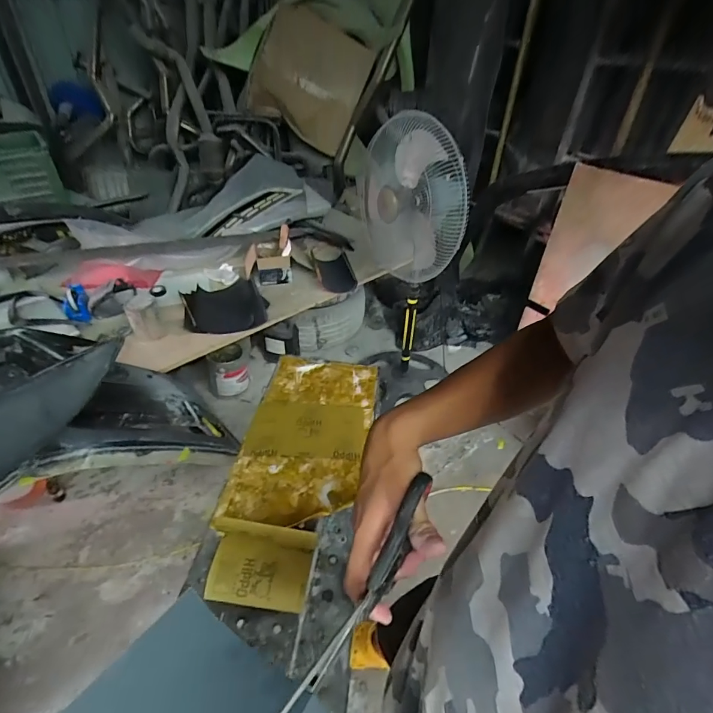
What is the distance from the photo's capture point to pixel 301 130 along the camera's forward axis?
238.3 cm

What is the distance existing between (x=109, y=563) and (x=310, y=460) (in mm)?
979

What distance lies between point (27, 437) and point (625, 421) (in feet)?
2.629

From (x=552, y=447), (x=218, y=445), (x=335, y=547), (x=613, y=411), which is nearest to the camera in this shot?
(x=613, y=411)

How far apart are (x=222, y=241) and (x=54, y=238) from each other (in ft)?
2.156

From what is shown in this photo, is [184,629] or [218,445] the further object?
[218,445]

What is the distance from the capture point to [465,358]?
203.8 centimetres

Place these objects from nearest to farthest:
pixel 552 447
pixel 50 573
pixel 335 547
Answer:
pixel 552 447, pixel 335 547, pixel 50 573

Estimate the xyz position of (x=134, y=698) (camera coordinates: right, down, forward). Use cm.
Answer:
(-13.3, 20.5, 24.8)

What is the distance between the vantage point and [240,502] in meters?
0.690

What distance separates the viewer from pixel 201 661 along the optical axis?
0.267 meters

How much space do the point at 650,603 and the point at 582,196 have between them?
1546 millimetres

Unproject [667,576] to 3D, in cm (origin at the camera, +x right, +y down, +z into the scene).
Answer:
(12.5, 8.8, 16.7)

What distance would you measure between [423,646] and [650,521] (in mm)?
286

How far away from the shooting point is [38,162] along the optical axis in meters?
1.717

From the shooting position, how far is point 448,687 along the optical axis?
0.284 metres

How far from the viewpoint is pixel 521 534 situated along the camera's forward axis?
0.861 feet

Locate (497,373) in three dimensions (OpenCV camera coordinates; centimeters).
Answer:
(13.7, 1.7, 40.5)

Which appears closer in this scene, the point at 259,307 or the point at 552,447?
the point at 552,447

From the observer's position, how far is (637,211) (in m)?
1.453

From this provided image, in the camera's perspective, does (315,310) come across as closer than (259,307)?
No

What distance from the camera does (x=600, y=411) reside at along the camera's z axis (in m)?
0.231

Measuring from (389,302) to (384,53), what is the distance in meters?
1.351
